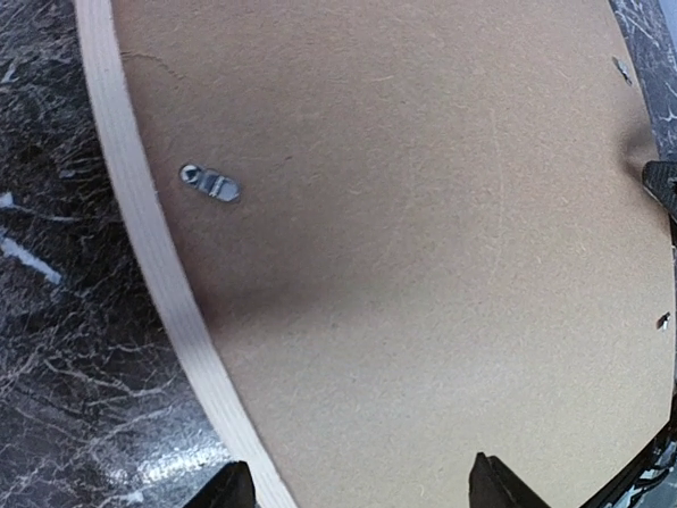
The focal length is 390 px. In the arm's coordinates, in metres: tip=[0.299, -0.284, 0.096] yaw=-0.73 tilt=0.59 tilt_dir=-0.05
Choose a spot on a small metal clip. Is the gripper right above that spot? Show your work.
Small metal clip: at (208, 181)
Where the gripper would land: (282, 396)
Error right in the image ≈ -0.026 m
Error up in the image ≈ 0.088 m
Image right, in the arm's axes = (cos(yaw), sin(yaw)) = (cos(-0.73), sin(-0.73)) = (0.745, -0.667)
Image up, in the arm's axes = (-sin(yaw), cos(yaw)) = (0.667, 0.745)
Move = error right × image right + error up × image up = -0.026 × (0.745, -0.667) + 0.088 × (0.667, 0.745) = (0.039, 0.083) m
New position = tip + move = (0.299, -0.284) + (0.039, 0.083) = (0.338, -0.201) m
Distance to move = √(0.039² + 0.083²) = 0.092 m
Lined up (within 0.02 m)? 0.092 ≥ 0.02, so no
